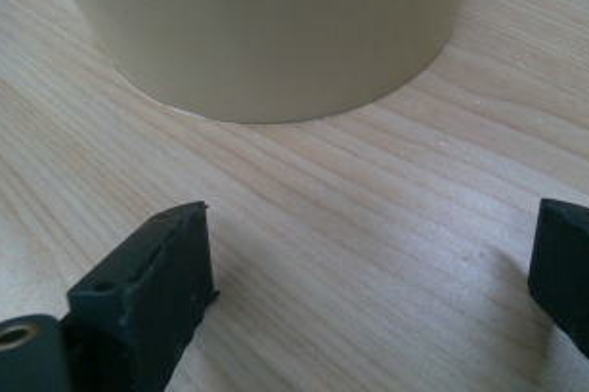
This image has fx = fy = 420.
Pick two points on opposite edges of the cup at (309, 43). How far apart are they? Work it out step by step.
Real span: about 10.6 cm
Edges: (102, 43), (444, 43)
Span in the image = 444 - 102 = 342 px
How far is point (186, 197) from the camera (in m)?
0.114
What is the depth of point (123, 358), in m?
0.056
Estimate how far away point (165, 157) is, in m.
0.120
